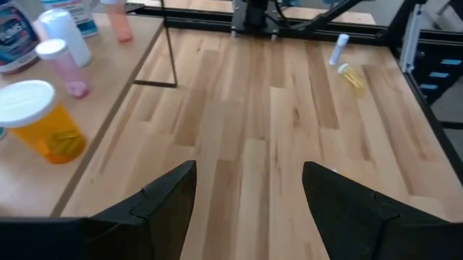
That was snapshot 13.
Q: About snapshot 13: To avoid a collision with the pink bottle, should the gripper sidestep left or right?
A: Right
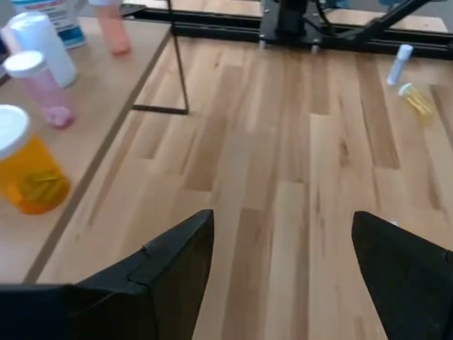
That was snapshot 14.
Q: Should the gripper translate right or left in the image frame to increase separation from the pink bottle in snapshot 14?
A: Right
